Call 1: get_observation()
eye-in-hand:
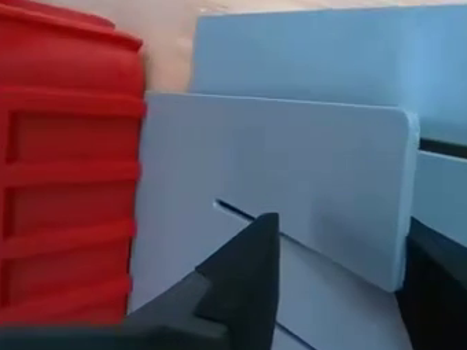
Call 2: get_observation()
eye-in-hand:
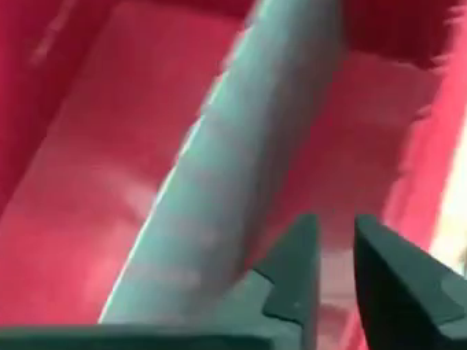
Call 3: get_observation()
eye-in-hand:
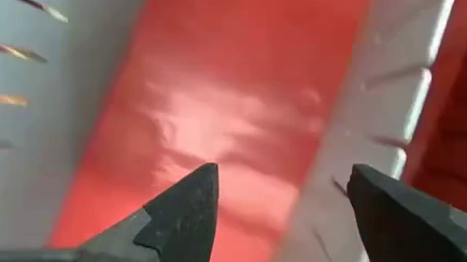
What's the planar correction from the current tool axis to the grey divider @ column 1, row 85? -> Move 16.5 cm to the left and 0.1 cm up.
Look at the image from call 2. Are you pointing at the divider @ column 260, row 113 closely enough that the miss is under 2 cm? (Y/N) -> N
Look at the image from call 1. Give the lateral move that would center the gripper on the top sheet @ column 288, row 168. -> I'd say 1.2 cm to the left.
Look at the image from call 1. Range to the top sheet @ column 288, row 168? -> Maybe 12.2 cm.
